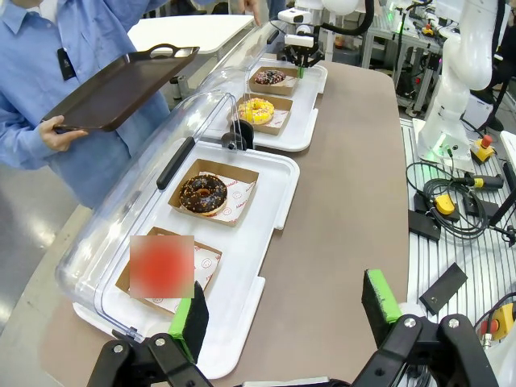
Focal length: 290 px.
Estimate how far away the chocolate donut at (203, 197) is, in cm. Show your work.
Actual size ≈ 9.0 cm
Edge pixels: (180, 195), (226, 195)
Apparent size = 226 − 180 = 46 px
Depth = focal length × actual size ÷ apparent size = 290 × 9.0 ÷ 46 = 56.7 cm
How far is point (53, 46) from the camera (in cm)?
42.6
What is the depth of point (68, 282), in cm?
29.2
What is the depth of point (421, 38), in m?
1.777
